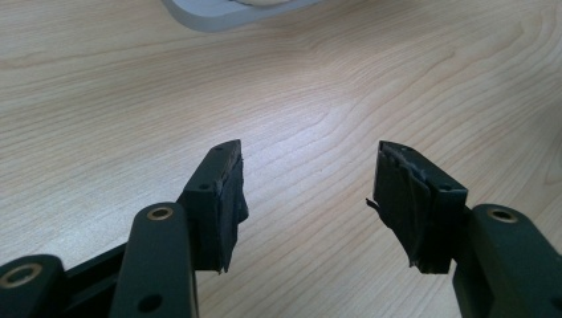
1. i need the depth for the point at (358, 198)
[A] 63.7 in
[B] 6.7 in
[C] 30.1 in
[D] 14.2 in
B
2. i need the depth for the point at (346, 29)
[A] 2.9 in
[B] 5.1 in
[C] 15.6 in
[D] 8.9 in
D
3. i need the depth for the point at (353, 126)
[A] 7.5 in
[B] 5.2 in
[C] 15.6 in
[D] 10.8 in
A
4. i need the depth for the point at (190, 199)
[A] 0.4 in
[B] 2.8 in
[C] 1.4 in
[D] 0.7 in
B
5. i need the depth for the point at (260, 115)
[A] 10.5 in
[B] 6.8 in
B
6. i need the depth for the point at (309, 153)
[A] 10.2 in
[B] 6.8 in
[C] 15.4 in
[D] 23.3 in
B
